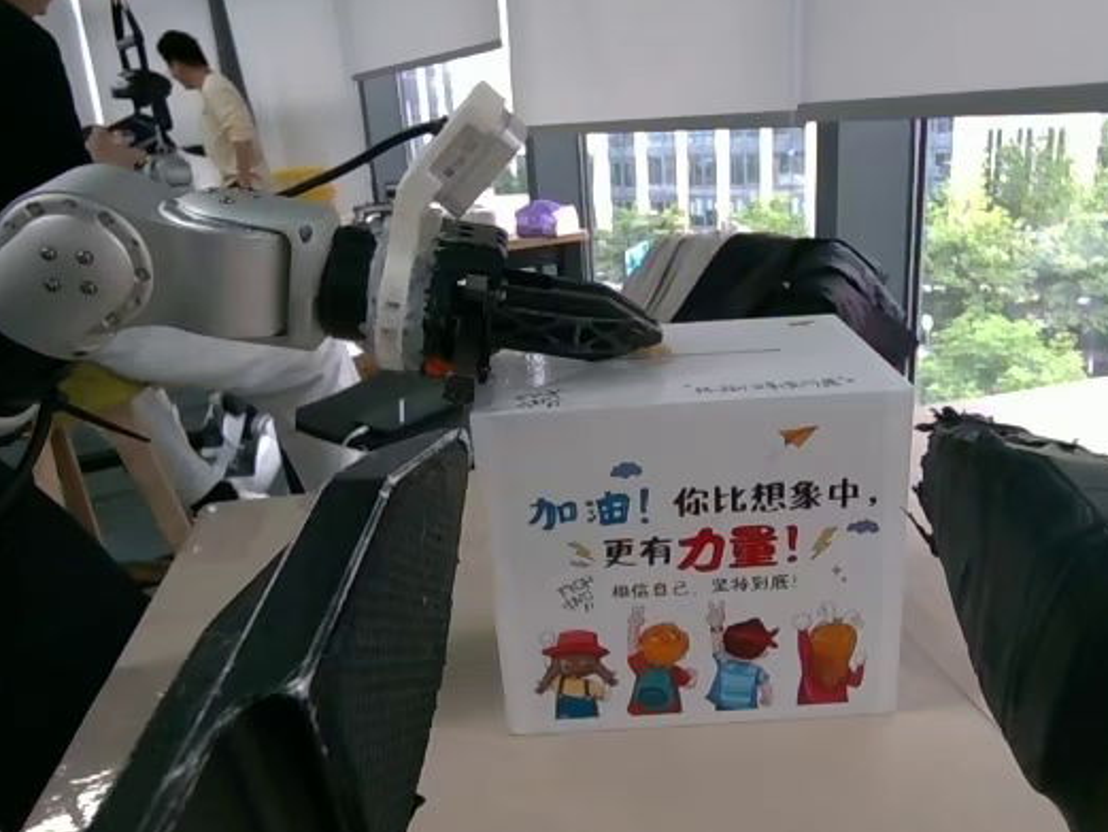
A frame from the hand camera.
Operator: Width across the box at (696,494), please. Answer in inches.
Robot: 6.2
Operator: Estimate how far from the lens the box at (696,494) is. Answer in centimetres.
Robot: 31.8
